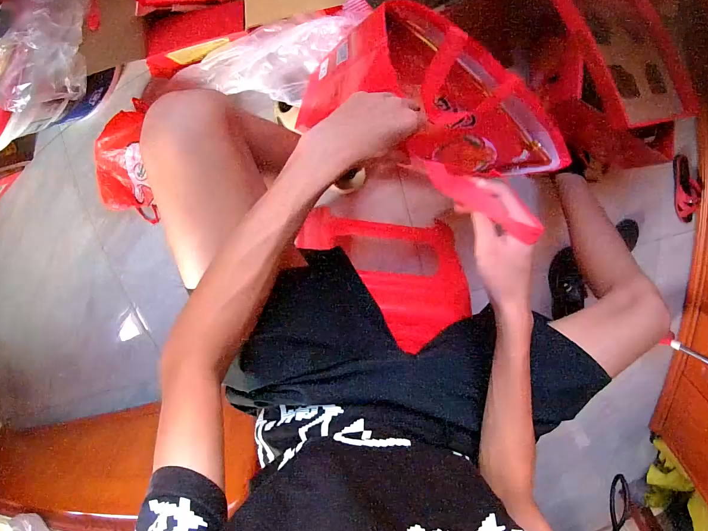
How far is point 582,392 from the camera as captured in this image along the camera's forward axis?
0.460 m

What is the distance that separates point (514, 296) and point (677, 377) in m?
1.544

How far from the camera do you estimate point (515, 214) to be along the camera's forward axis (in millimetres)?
363

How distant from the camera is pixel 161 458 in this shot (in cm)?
23.4

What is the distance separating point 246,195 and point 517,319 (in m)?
0.305

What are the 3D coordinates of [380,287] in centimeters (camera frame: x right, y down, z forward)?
(4.0, 3.4, 57.1)

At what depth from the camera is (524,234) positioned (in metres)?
0.357

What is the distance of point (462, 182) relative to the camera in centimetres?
38.4

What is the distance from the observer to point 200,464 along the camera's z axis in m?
0.229

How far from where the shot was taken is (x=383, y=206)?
32.99 inches

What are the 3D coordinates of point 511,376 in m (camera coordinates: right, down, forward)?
(0.174, 0.120, 0.367)

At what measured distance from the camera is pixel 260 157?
0.407m

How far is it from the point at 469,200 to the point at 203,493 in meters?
0.368

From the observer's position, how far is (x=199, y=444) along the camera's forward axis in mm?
240

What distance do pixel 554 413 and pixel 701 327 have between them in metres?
1.169

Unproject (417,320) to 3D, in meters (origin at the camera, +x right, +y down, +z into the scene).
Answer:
(0.101, 0.088, 0.578)
